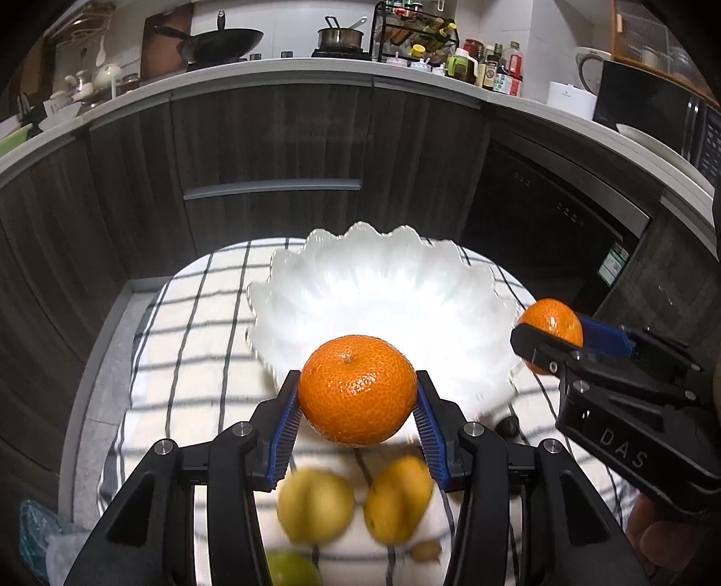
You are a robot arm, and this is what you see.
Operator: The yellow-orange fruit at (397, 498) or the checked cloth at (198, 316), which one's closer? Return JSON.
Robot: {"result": "yellow-orange fruit"}
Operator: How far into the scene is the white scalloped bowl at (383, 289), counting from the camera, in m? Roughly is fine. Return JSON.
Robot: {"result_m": 0.37}
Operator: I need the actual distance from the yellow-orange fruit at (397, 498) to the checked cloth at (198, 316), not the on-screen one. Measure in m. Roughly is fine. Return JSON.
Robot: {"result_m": 0.30}
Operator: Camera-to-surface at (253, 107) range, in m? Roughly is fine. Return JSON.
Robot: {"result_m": 0.59}
